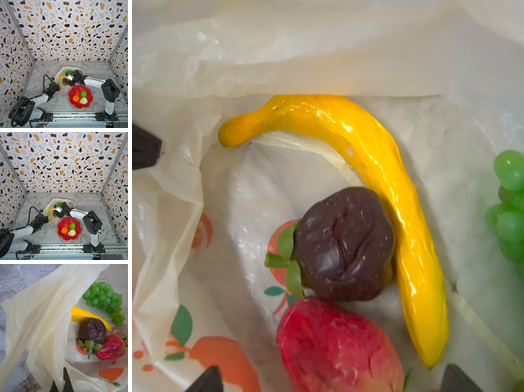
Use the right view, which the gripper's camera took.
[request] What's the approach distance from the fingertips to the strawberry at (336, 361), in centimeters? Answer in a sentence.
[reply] Measured along the approach axis, the fingertips are short of the strawberry at (336, 361) by 2.0 cm.
